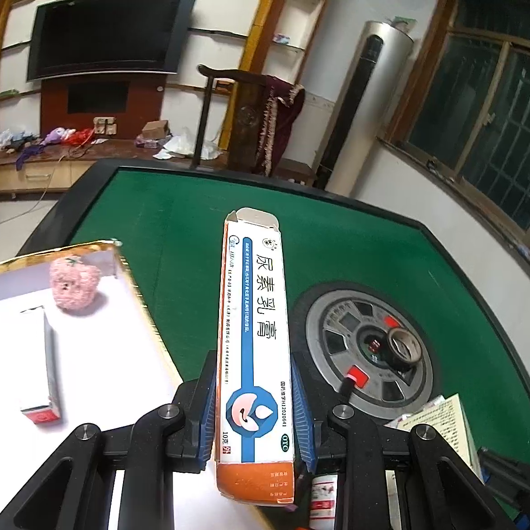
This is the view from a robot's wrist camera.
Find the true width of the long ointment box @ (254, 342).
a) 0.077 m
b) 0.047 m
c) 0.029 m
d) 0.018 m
c
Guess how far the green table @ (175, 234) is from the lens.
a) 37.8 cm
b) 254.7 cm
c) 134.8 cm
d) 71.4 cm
a
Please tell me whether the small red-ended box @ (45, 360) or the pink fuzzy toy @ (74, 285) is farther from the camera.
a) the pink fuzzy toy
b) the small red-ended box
a
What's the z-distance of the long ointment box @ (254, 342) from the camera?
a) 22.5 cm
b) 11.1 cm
b
